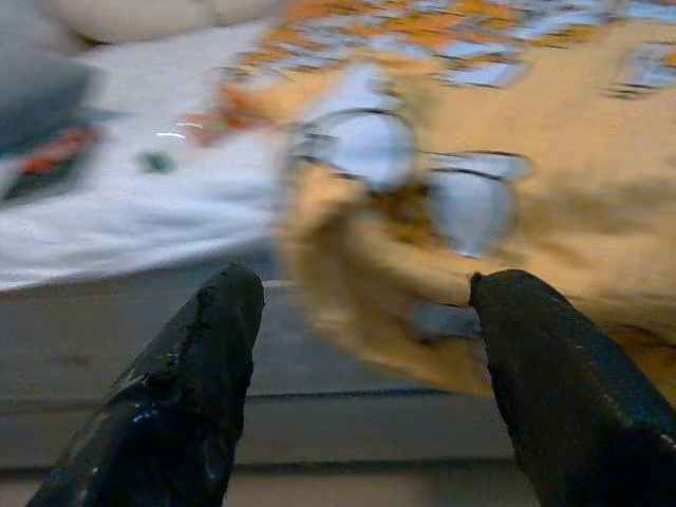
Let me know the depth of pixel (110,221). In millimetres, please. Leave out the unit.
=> 537
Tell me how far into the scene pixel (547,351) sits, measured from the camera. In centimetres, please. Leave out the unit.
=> 7.1
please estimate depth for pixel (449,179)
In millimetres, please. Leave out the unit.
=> 431
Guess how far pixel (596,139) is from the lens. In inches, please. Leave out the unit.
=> 17.3
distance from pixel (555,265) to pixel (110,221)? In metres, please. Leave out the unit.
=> 0.506
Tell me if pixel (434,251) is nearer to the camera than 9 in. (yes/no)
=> no
